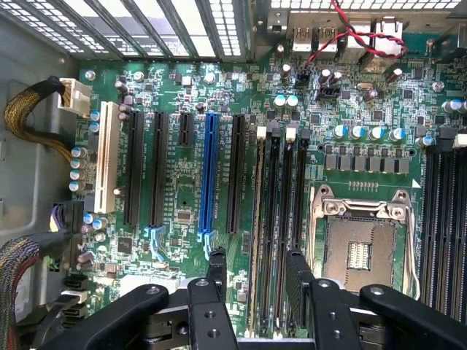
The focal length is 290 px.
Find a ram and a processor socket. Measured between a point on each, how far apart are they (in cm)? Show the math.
Ram: pixel (257, 241), depth ≈ 21.9 cm
Processor socket: pixel (361, 249), depth ≈ 21.2 cm
Gap in the image plane ≈ 7.7 cm
Depth gap = 21.9 − 21.2 = 0.7 cm
Total distance = √(gap in the image plane² + depth gap²) = √(7.7² + 0.7²) = 7.7 cm
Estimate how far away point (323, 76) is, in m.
0.208
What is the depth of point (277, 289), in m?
0.216
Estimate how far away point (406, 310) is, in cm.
8.7
